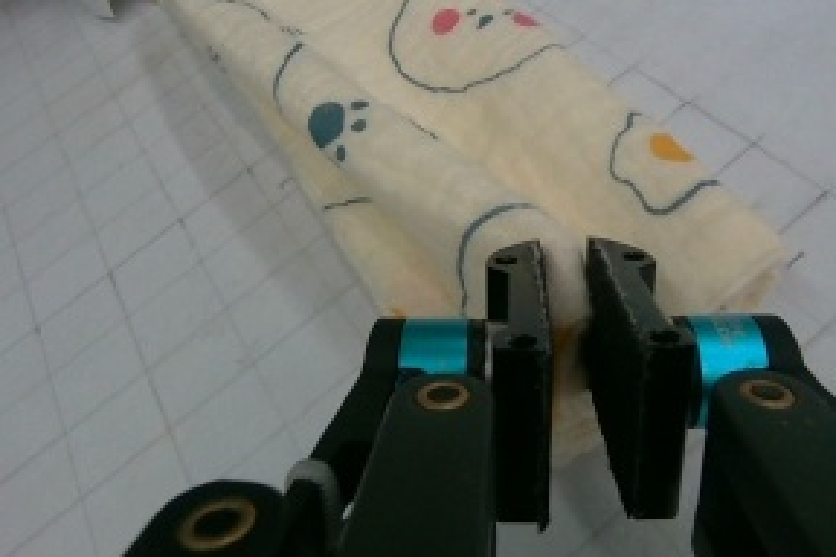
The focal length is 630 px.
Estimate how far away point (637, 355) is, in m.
0.076
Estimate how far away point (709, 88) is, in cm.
15.0
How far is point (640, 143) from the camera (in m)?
0.120
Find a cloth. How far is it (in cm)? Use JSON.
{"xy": [465, 149], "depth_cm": 15.2}
